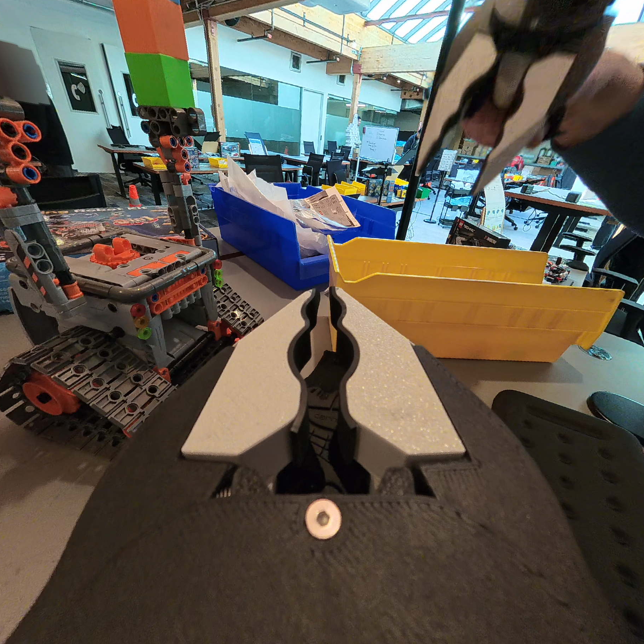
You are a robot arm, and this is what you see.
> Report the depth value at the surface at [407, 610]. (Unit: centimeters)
About 4.0 centimeters.
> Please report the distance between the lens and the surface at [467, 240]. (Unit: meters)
About 1.639 meters.
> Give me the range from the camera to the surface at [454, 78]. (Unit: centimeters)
About 21.9 centimeters.
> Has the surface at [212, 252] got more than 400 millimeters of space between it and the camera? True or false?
False.
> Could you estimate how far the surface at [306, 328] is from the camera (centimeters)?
About 10.4 centimeters.
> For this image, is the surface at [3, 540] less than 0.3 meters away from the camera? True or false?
True.
